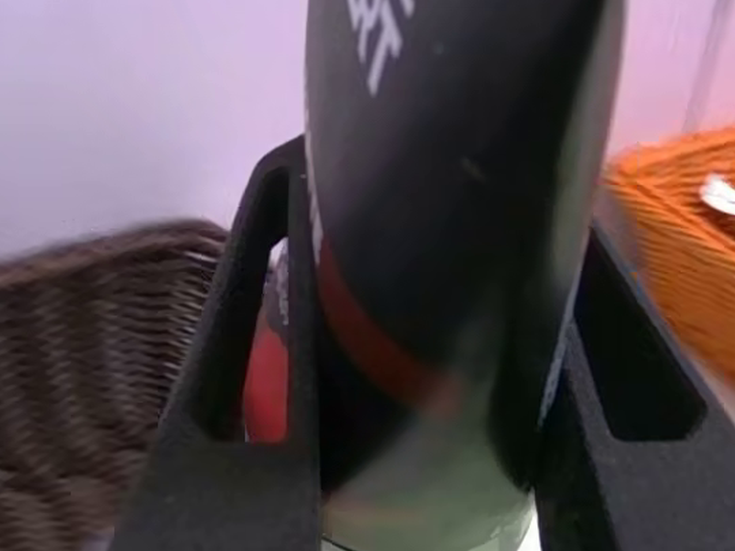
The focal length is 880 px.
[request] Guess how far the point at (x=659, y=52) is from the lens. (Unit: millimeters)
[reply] About 460 mm
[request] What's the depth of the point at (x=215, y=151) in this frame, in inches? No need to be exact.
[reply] About 14 in
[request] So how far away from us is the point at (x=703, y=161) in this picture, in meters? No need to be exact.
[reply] About 0.50 m
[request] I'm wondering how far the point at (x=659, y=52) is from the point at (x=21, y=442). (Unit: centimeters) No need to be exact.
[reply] About 36 cm
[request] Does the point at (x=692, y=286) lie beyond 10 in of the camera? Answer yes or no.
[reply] Yes
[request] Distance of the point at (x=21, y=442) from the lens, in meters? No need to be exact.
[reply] About 0.36 m
